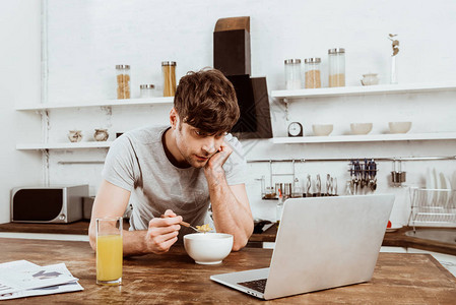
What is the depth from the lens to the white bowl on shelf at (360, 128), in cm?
304.3
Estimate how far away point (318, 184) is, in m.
3.235
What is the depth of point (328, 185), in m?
3.243
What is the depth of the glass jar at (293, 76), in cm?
313.5
